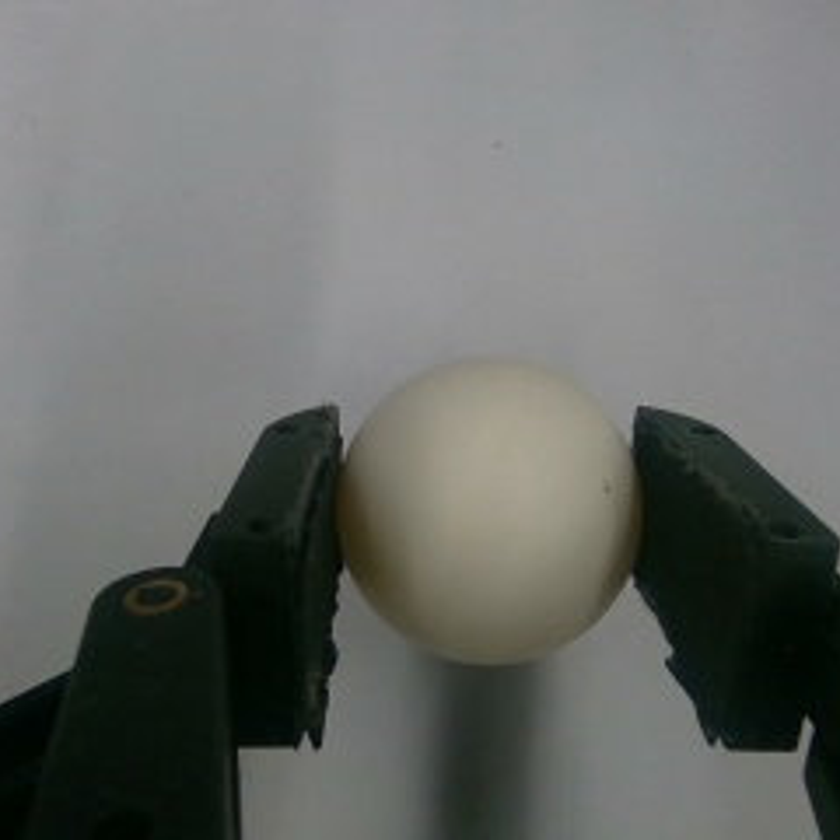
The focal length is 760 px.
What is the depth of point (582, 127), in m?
0.160
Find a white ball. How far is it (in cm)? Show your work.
Location: (488, 498)
Edges: (341, 512), (638, 512)
Size in pixels = 638 - 341 = 297 px
True size ≈ 3.3 cm
Distance = focal length * true size / size in pixels = 760 * 3.3 / 297 = 8.4 cm
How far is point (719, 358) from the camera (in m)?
0.146
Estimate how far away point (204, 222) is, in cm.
16.5
